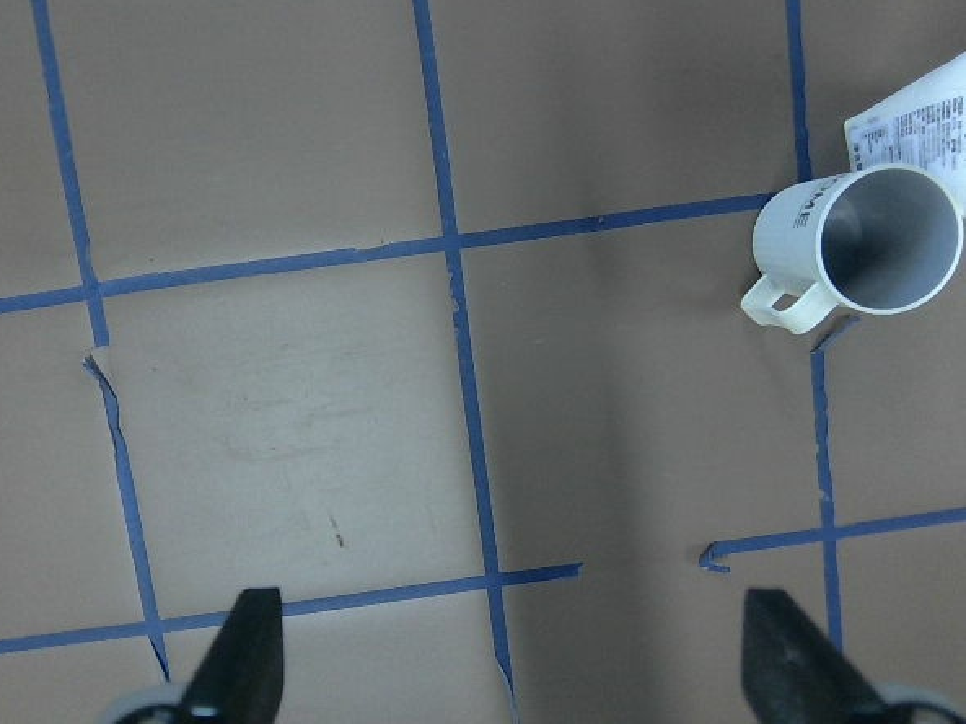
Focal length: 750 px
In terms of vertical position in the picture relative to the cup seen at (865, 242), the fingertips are further down.
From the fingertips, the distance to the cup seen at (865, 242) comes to 44.8 cm.
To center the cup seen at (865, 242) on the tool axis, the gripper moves 26.5 cm to the right and 8.3 cm up.
